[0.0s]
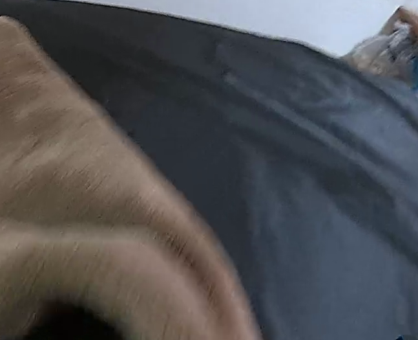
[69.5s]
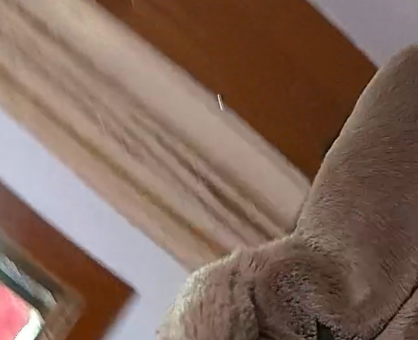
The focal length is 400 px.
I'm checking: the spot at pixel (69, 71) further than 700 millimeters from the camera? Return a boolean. true
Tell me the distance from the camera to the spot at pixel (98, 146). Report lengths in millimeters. About 1075 millimeters from the camera.
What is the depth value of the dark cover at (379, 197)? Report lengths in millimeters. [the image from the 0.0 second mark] I'd say 245 millimeters.
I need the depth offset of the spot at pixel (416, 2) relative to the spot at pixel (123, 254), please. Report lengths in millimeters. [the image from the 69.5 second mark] 341 millimeters farther.
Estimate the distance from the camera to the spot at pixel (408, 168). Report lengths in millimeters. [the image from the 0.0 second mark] It's roughly 280 millimeters from the lens.
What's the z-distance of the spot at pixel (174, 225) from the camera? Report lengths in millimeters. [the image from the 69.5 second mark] I'd say 1100 millimeters.
